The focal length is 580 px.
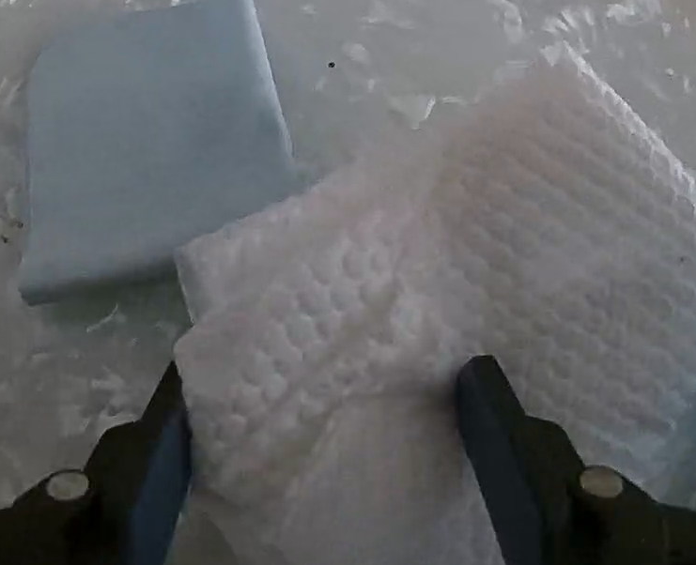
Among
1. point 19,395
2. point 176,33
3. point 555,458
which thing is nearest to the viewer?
point 555,458

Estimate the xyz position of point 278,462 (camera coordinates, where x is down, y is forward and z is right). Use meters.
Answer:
(0.031, 0.094, -0.012)

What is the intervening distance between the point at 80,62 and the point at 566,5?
5.20 inches

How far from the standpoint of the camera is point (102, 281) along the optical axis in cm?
10.7

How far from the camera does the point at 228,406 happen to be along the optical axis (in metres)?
0.093

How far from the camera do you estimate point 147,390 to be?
10.5 cm

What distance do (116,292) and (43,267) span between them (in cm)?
1.6

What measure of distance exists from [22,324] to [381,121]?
0.089 m

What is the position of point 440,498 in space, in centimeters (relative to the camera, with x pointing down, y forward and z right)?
(4.0, 10.0, 1.7)

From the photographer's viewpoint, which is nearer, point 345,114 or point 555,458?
point 555,458

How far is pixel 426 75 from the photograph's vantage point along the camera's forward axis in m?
0.130

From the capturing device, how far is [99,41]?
0.389 feet

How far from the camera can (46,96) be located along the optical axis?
11.4cm

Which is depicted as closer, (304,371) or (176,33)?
(304,371)

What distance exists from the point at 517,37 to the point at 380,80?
0.042 meters

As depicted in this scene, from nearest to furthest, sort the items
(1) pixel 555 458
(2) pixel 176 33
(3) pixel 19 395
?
(1) pixel 555 458
(3) pixel 19 395
(2) pixel 176 33

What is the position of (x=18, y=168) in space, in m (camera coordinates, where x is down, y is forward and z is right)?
(-0.024, 0.111, -0.073)

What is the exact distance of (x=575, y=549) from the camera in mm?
67

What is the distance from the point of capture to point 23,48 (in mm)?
118

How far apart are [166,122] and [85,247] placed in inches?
1.26

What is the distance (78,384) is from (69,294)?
0.71 inches

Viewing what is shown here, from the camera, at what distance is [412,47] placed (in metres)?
0.132

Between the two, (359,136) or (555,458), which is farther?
(359,136)
